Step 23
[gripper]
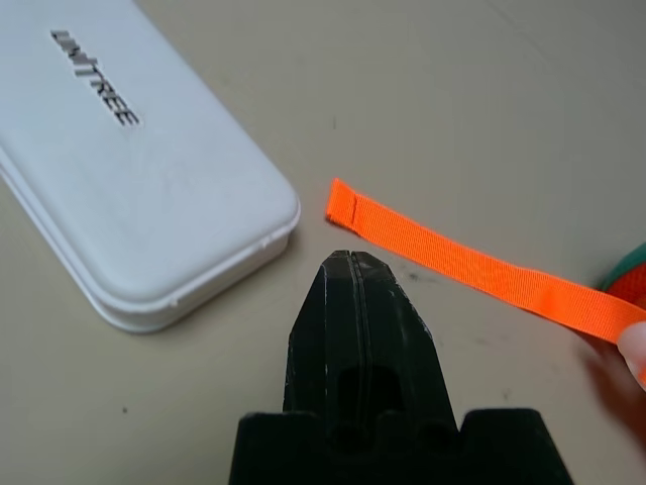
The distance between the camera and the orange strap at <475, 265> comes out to 0.22 meters.
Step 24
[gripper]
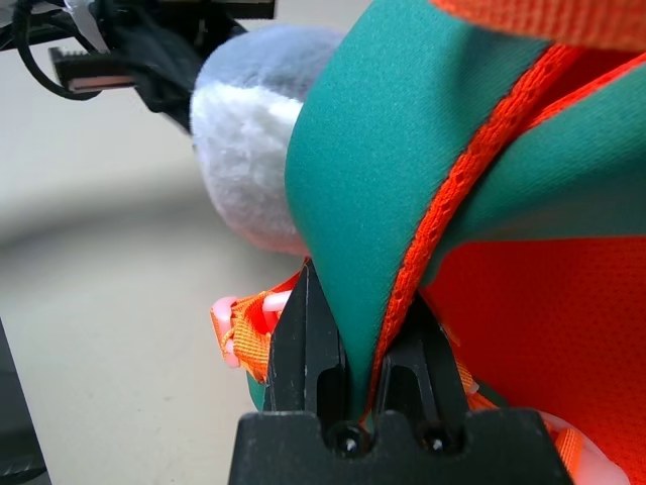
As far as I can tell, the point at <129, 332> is 0.28 meters from the camera.
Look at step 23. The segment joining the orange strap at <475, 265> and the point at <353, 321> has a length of 0.16 meters.
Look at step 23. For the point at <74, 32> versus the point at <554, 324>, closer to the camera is the point at <74, 32>.
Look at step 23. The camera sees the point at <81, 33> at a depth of 0.18 meters.
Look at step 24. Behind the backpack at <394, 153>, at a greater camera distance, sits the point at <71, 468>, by 0.14 meters.
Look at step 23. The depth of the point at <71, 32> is 0.18 meters.
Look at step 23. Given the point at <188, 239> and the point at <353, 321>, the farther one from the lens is the point at <188, 239>.
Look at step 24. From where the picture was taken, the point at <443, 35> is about 0.06 meters away.
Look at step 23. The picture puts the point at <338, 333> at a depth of 0.08 meters.
